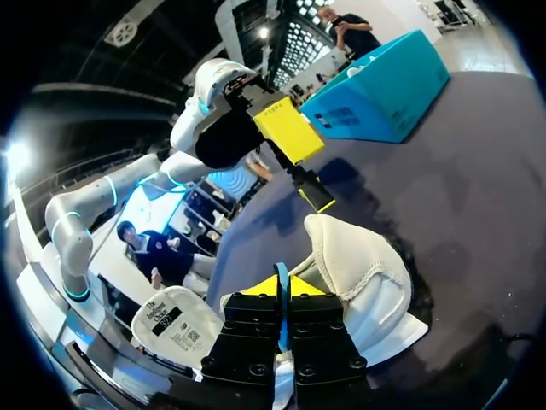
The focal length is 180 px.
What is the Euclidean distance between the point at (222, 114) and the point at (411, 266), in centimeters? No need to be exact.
Around 24 centimeters
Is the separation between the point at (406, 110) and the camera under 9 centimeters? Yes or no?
No
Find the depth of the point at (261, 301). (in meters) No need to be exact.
Around 0.08 meters
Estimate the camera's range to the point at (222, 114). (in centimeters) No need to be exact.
Around 16 centimeters
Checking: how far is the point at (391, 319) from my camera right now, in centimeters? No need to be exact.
Around 8 centimeters
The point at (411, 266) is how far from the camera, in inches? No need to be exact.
Around 5 inches
